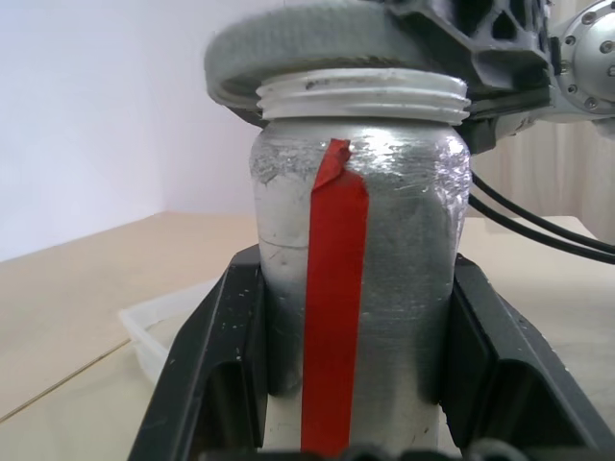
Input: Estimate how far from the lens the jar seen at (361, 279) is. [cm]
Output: Estimated at 6.3 cm.
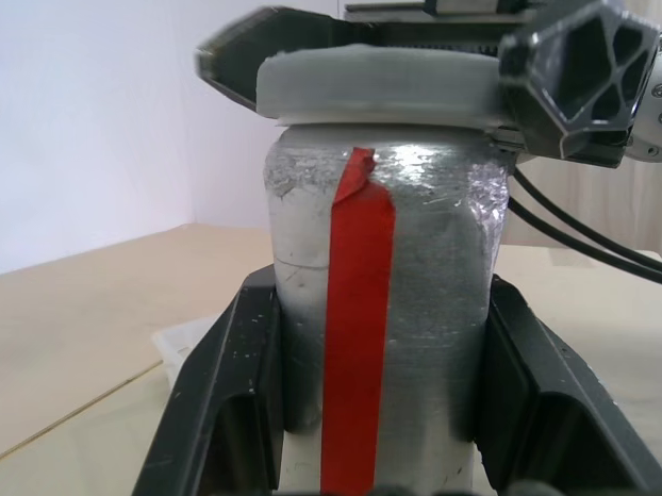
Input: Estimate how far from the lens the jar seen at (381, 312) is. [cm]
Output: Estimated at 6.5 cm.
